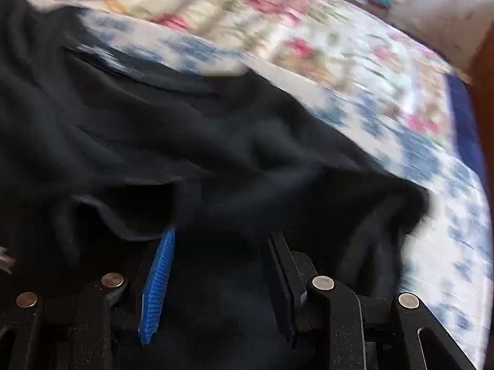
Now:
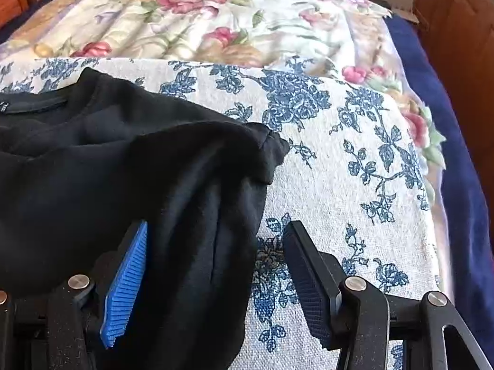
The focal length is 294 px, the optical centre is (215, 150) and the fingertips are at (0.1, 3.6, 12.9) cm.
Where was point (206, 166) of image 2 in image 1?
[384, 217]
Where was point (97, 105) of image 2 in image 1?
[261, 112]
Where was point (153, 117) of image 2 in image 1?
[321, 146]
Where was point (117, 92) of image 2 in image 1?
[284, 106]
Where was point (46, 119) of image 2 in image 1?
[197, 107]
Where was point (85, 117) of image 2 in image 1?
[252, 123]
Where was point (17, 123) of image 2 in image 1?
[160, 99]
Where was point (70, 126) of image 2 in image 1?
[237, 128]
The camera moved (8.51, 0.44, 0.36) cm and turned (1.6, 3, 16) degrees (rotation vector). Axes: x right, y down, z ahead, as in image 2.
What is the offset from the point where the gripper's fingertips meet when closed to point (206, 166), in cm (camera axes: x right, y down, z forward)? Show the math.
In image 1: (384, 217)
Lens distortion: too large to triangulate
Depth by eye ≈ 12.3 cm
Right of the camera = (x - centre x) × depth / focal length = (206 - 215) × 12.3 / 294 = -0.4 cm
Down from the camera = (y - centre y) × depth / focal length = (166 - 150) × 12.3 / 294 = 0.7 cm
From the fingertips = (right, down, depth) - fingertips = (-0.4, 0.7, 12.3) - (0.1, 3.6, 12.9) = (-0.5, -2.9, -0.6) cm
Would the fingertips close on that exact spot? no
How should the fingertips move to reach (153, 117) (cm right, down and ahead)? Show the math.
In image 1: (321, 146)
Lens distortion: small
Without the rotation = (321, 146) rotated by (-1.6, -3, -16) degrees = (300, 128)
Disparity in x = 300 - 153 = 147 px
Pixels from centre = 300 - 215 = 85 px
Depth = (focal length × move right - pixels from centre × move ahead) / disparity = (294 × 8.51 - 85 × 0.36) / 147 = (2501.94 - 30.6) / 147 = 2471.34 / 147 = 16.8 cm
Right of the camera = (x - centre x) × depth / focal length = (153 - 215) × 16.8 / 294 = -3.5 cm
Down from the camera = (y - centre y) × depth / focal length = (117 - 150) × 16.8 / 294 = -1.9 cm
From the fingertips = (right, down, depth) - fingertips = (-3.5, -1.9, 16.8) - (0.1, 3.6, 12.9) = (-3.6, -5.5, 3.9) cm
Would the fingertips close on that exact spot? no
